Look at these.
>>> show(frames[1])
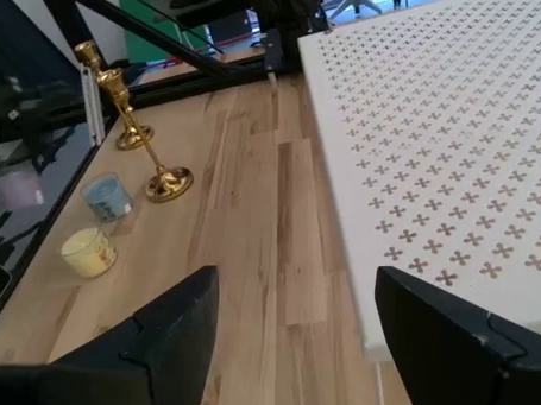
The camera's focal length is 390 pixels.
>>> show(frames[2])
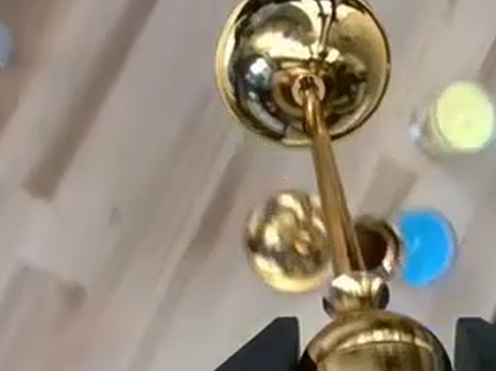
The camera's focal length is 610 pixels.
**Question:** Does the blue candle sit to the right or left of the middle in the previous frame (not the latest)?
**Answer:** Left

